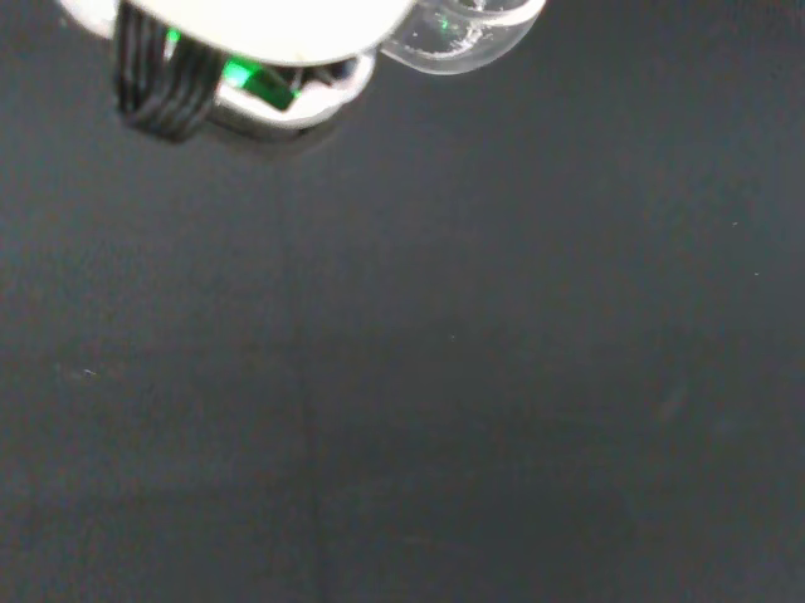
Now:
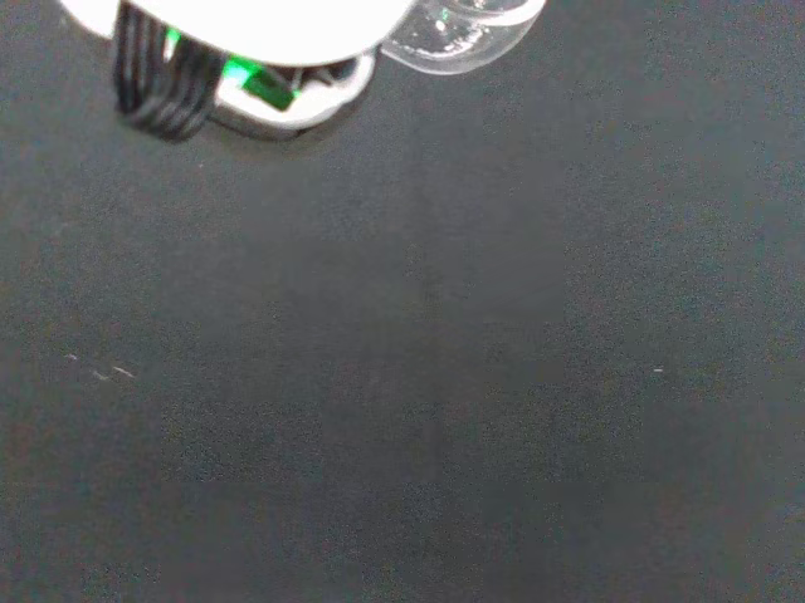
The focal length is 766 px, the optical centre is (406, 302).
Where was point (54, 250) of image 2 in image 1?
[41, 305]
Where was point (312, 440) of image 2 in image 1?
[219, 403]
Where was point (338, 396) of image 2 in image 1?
[234, 375]
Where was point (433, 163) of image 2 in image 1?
[289, 222]
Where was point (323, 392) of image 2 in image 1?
[224, 373]
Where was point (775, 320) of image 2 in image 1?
[535, 298]
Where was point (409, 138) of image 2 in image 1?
[271, 208]
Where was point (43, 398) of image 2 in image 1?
[43, 394]
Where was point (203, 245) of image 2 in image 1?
[137, 291]
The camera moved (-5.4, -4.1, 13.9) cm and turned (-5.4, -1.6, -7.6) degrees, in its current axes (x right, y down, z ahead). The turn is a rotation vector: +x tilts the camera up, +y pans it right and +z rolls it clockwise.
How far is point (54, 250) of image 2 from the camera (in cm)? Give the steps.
Same point in image 1: (41, 305)
Lens distortion: small
With the camera's turn undone = (41, 305) rotated by (5.4, 1.6, 7.6) degrees = (72, 187)
Parallax in y = 187 − 250 = -63 px
Pixels from centre = 187 − 302 = -115 px
Depth = (focal length × move down − pixels from centre × move ahead) ÷ parallax = (766 × (-4.1) − (-115) × 13.9) ÷ (-63) = (-3140.6 − (-1598.5)) ÷ (-63) = -1542.1 ÷ (-63) = 24.5 cm
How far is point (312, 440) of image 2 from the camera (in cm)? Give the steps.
Same point in image 1: (219, 403)
Lens distortion: small
With the camera's turn undone = (219, 403) rotated by (5.4, 1.6, 7.6) degrees = (236, 306)
Parallax in y = 306 − 440 = -134 px
Pixels from centre = 306 − 302 = 4 px
Depth = (focal length × move down − pixels from centre × move ahead) ÷ parallax = (766 × (-4.1) − 4 × 13.9) ÷ (-134) = (-3140.6 − 55.6) ÷ (-134) = -3196.2 ÷ (-134) = 23.9 cm
